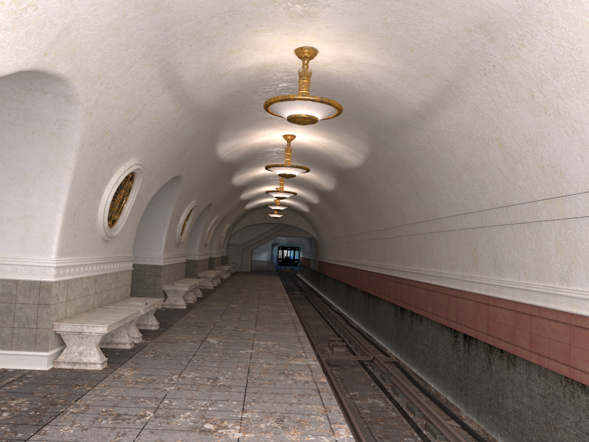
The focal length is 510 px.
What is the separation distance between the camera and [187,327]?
9.05 metres

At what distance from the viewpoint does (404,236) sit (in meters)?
11.7

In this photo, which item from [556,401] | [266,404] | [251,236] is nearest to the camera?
[266,404]

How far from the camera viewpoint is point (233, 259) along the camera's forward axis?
3184 centimetres

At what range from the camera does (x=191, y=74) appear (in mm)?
6354

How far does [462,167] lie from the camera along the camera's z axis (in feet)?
24.1

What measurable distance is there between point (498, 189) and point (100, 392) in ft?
17.2

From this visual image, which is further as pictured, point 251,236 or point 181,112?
point 251,236

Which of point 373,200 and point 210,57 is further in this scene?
point 373,200

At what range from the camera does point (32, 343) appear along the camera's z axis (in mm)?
5651

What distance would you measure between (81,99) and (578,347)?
5.55m

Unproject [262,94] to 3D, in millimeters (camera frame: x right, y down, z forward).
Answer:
(-523, -2031, 8205)

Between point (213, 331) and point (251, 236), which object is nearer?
point (213, 331)

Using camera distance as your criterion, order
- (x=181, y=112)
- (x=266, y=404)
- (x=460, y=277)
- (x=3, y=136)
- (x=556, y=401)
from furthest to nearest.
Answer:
(x=460, y=277) > (x=181, y=112) > (x=556, y=401) > (x=3, y=136) > (x=266, y=404)

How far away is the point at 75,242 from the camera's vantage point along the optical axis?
6.25m

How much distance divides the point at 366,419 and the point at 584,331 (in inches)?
158

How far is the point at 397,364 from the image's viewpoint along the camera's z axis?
1151cm

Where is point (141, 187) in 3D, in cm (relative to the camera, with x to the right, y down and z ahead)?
(-251, -55, 839)

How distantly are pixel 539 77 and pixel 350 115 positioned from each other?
441 centimetres

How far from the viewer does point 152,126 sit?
7.00 m

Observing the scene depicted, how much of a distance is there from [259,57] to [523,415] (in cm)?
565

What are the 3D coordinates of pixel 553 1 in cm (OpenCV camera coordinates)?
(198, -168, 390)

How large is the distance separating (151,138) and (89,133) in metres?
1.86
